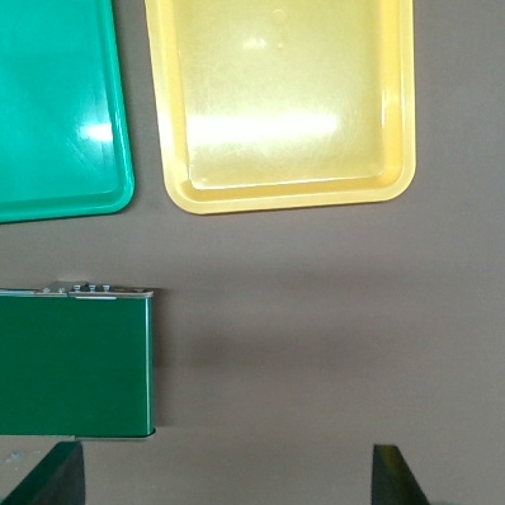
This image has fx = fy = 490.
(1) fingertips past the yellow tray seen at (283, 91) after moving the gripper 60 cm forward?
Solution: Yep
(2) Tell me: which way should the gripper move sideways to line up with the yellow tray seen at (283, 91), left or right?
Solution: Right
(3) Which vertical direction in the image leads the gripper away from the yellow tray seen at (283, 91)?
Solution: Down
